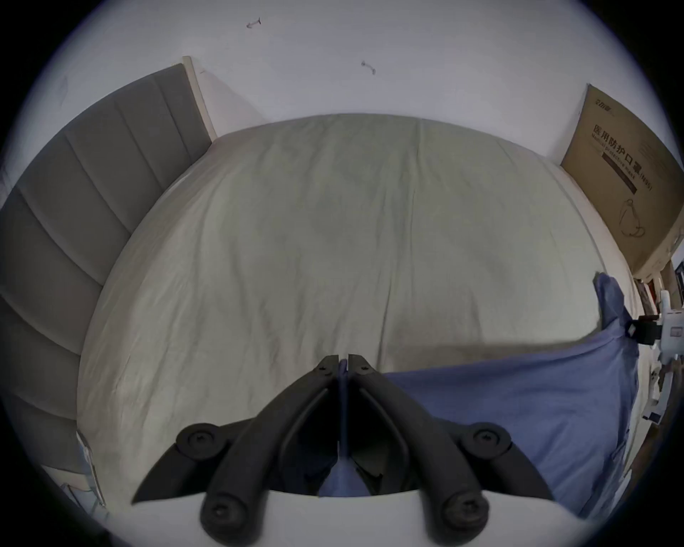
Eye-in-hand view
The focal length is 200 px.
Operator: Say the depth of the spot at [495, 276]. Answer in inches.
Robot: about 8 in
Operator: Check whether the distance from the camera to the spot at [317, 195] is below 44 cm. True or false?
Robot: true
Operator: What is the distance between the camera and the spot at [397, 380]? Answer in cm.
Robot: about 14 cm
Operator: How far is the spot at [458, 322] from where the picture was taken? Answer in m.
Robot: about 0.17 m
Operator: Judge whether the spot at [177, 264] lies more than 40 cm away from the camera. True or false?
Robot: false
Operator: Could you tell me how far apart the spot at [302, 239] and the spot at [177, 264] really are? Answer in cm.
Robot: about 19 cm
